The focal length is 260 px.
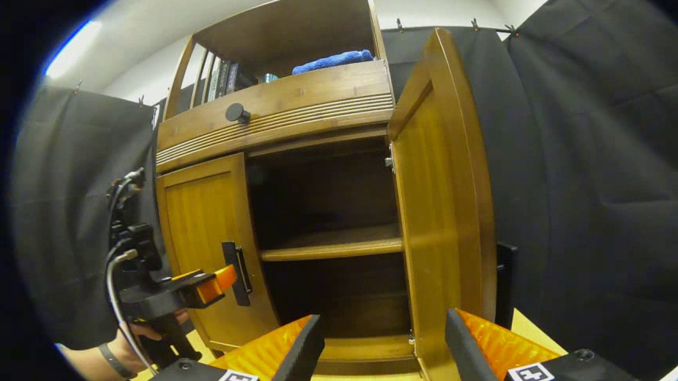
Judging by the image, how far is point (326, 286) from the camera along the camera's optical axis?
84.8 centimetres

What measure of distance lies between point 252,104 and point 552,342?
989 millimetres

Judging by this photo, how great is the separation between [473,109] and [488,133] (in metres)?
0.950

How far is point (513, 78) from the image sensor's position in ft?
2.757

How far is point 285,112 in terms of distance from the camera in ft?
1.539

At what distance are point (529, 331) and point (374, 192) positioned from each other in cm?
70.4

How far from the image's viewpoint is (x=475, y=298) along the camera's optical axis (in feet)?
0.429

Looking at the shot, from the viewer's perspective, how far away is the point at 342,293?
83.4cm

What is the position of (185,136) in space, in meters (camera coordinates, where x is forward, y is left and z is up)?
(0.513, 0.374, 0.153)

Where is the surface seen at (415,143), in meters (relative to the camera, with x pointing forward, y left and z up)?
(0.252, -0.079, 0.058)

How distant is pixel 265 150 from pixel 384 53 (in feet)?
1.095

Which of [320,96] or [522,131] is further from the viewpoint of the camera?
[522,131]

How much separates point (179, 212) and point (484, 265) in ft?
1.993

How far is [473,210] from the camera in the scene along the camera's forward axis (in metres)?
0.129

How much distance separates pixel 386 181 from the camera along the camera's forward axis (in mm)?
781

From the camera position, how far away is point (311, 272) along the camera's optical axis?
849 mm

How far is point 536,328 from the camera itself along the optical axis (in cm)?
45.5

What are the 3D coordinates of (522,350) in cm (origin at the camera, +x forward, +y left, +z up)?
(6.2, -7.4, -7.5)

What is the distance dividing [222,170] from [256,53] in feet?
2.087

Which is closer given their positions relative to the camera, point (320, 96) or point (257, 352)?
point (257, 352)

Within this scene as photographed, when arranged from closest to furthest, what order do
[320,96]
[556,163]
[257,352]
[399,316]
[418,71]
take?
[257,352], [418,71], [320,96], [399,316], [556,163]

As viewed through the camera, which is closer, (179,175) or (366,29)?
(179,175)

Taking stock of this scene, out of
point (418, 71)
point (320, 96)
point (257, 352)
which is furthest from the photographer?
point (320, 96)
